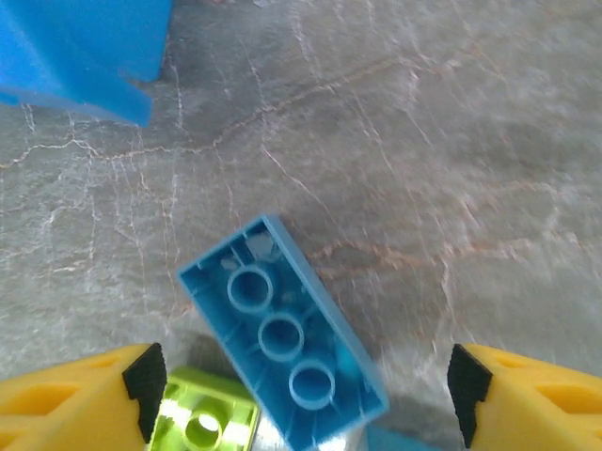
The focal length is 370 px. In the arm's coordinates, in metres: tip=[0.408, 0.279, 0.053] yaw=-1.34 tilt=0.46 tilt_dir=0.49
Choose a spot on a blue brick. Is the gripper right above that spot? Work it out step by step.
Blue brick: pixel (292, 345)
Where the gripper would land: (312, 341)
Gap right in the picture ~ -0.006 m
Gap up in the picture ~ -0.001 m
Picture right, in the arm's axes = (cos(yaw), sin(yaw)) = (cos(-1.34), sin(-1.34)) = (0.229, -0.973)
Picture up, in the arm's axes = (-sin(yaw), cos(yaw)) = (0.973, 0.229)
Move = gap right * picture right + gap up * picture up = -0.006 * (0.229, -0.973) + (-0.001) * (0.973, 0.229) = (-0.002, 0.006) m
Target = tip + move = (0.408, 0.279) + (-0.002, 0.006) = (0.406, 0.285) m
Length of the move = sqrt((-0.002)**2 + 0.006**2) = 0.006 m
Lined up (within 0.02 m)? 0.006 < 0.02, so yes
